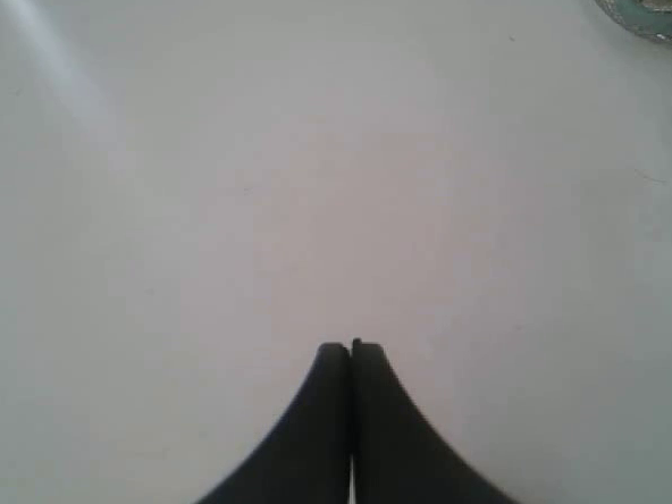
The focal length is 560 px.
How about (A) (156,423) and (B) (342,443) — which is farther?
(A) (156,423)

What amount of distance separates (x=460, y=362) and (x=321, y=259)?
3.29 inches

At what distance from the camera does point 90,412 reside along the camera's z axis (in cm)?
24.4

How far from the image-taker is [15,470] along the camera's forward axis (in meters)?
0.233

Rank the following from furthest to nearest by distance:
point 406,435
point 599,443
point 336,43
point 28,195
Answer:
point 336,43, point 28,195, point 599,443, point 406,435

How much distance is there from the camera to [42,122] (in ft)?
1.251

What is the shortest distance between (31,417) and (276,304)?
114 mm

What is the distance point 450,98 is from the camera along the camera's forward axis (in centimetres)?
33.7

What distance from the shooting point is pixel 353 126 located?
334 mm

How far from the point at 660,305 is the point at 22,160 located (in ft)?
1.198

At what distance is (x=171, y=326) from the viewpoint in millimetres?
264

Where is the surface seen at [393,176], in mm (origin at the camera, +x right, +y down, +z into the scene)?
(31, -41, 303)

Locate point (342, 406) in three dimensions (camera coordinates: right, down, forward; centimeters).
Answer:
(0.1, 2.5, 9.0)

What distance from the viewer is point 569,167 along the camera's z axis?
288 millimetres

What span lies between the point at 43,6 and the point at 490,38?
0.384 m

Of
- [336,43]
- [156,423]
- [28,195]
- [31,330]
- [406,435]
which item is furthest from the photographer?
[336,43]

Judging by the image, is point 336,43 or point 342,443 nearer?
point 342,443

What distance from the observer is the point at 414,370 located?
23.3cm

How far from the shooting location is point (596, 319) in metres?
0.235

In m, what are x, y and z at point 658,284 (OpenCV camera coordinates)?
(0.138, 0.014, 0.241)

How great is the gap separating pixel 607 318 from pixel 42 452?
24.1 centimetres

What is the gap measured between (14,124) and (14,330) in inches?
7.00

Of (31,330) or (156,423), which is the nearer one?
(156,423)
